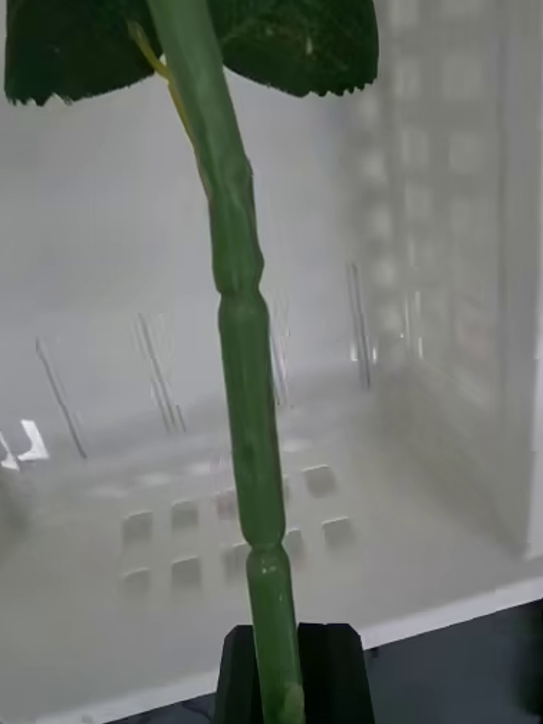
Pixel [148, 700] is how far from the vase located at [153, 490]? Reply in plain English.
I'd need a view that shows the vase, and this one doesn't.

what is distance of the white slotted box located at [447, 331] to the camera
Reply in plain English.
Somewhere near 0.251 m.

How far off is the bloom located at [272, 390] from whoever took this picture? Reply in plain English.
I can't see the bloom here.

